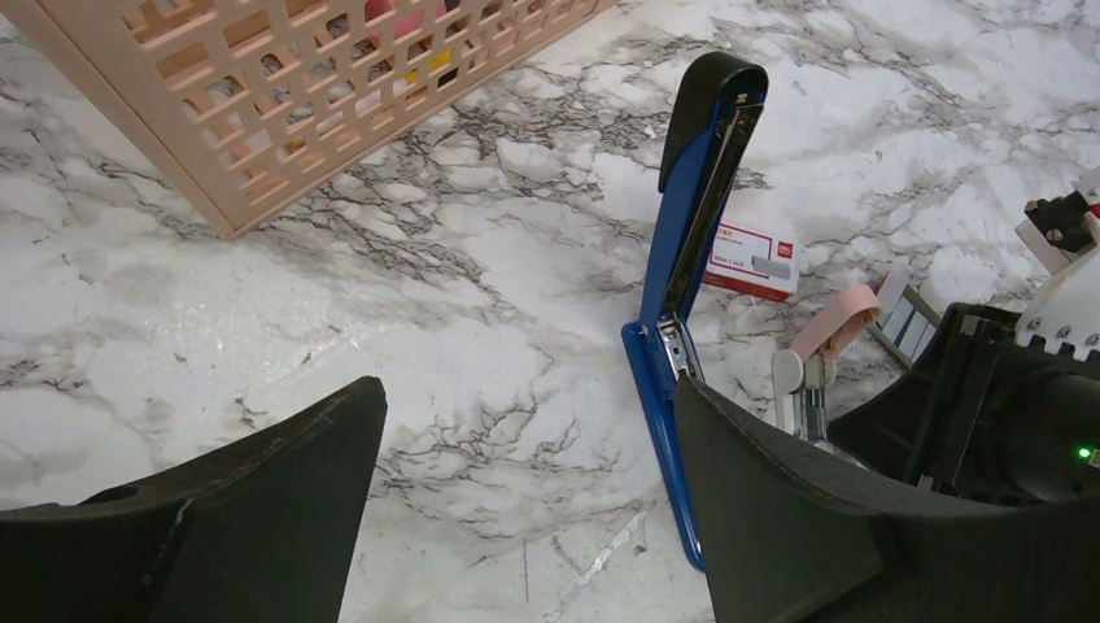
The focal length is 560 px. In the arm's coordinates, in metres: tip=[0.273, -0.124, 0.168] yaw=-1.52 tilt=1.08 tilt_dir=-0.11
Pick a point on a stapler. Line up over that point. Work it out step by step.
Stapler: at (723, 87)
Going straight down, the gripper lands at: (452, 406)
Gap right in the image ≈ 0.077 m
Gap up in the image ≈ 0.111 m
Image right, in the arm's axes = (cos(yaw), sin(yaw)) = (cos(-1.52), sin(-1.52)) = (0.051, -0.999)
Image up, in the arm's axes = (-sin(yaw), cos(yaw)) = (0.999, 0.051)
Move = gap right × image right + gap up × image up = 0.077 × (0.051, -0.999) + 0.111 × (0.999, 0.051) = (0.115, -0.071) m
Target = tip + move = (0.273, -0.124) + (0.115, -0.071) = (0.388, -0.195) m
Length of the move = √(0.115² + (-0.071)²) = 0.135 m
Already lined up (within 0.02 m)? 0.135 ≥ 0.02, so no
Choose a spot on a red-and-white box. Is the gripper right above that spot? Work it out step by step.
Red-and-white box: at (754, 253)
Going straight down, the gripper lands at: (452, 406)
Gap right in the image ≈ 0.178 m
Gap up in the image ≈ 0.093 m
Image right, in the arm's axes = (cos(yaw), sin(yaw)) = (cos(-1.52), sin(-1.52)) = (0.051, -0.999)
Image up, in the arm's axes = (-sin(yaw), cos(yaw)) = (0.999, 0.051)
Move = gap right × image right + gap up × image up = 0.178 × (0.051, -0.999) + 0.093 × (0.999, 0.051) = (0.102, -0.173) m
Target = tip + move = (0.273, -0.124) + (0.102, -0.173) = (0.375, -0.297) m
Length of the move = √(0.102² + (-0.173)²) = 0.201 m
Lined up (within 0.02 m)? 0.201 ≥ 0.02, so no
